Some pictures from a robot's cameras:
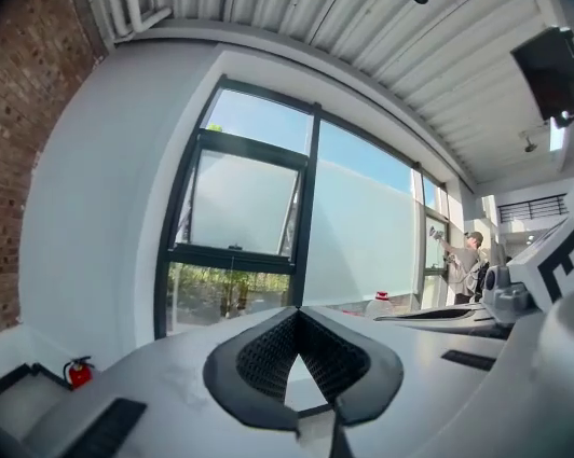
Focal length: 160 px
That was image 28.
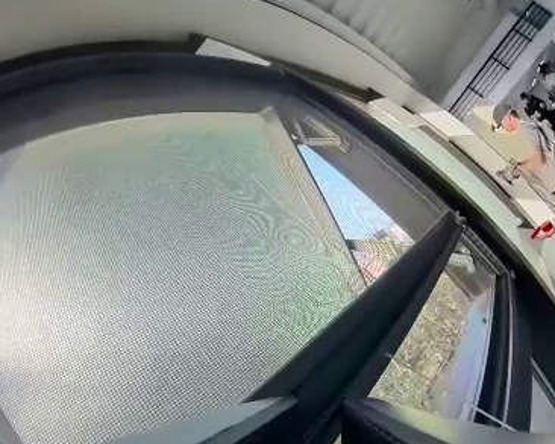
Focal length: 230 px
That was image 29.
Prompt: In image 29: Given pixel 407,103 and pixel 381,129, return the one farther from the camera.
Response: Looks like pixel 407,103.

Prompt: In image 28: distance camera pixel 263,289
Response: The camera is 4.0 feet from pixel 263,289.

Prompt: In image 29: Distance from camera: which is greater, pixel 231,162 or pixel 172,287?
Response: I'd go with pixel 231,162.

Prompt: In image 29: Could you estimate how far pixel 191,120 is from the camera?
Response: Roughly 1.9 feet.

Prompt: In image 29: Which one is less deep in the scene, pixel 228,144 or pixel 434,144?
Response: Closer: pixel 228,144

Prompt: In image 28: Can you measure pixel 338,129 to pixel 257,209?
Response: Around 3.9 feet.

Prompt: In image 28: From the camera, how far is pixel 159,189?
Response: It's roughly 2.5 feet from the lens.

